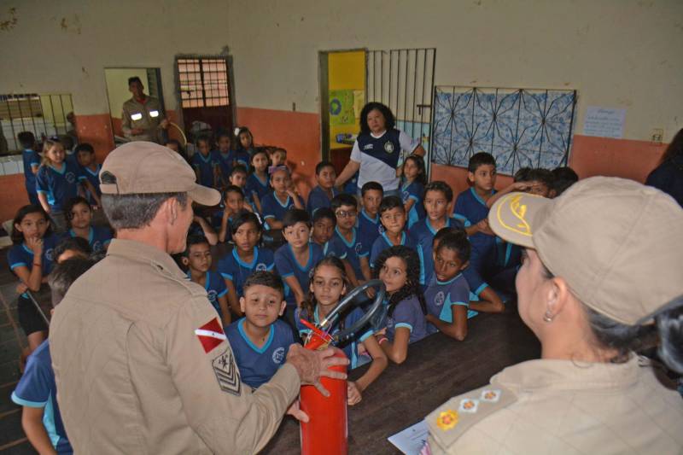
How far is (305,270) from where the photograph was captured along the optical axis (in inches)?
134

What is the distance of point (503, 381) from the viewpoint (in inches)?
33.3

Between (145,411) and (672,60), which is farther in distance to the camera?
(672,60)

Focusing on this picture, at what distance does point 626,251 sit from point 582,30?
14.0 ft

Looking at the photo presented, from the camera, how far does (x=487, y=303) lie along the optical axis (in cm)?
278

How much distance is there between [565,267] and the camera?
0.80 metres

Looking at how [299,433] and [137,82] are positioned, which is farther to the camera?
[137,82]

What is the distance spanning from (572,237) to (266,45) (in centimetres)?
786

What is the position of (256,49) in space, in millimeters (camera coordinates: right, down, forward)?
(-1452, -3050, 8055)

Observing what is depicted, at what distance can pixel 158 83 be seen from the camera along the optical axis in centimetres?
785

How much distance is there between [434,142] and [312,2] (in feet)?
9.94

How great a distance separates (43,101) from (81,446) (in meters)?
7.00

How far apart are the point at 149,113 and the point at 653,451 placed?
793 cm

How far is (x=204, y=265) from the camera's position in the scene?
3.23 m

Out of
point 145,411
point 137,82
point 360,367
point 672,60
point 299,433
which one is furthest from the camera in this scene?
point 137,82

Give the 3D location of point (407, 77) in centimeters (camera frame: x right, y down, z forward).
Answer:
(81, -185, 580)

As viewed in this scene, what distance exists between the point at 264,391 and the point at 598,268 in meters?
0.91

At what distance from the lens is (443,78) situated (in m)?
5.38

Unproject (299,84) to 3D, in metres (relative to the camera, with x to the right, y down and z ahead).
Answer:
(-0.67, -2.26, 7.48)

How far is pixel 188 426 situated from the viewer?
3.86 ft

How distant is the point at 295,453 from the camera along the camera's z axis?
150 centimetres

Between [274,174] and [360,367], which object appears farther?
[274,174]

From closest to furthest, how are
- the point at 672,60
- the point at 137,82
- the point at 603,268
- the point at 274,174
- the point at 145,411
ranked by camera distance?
the point at 603,268 → the point at 145,411 → the point at 672,60 → the point at 274,174 → the point at 137,82
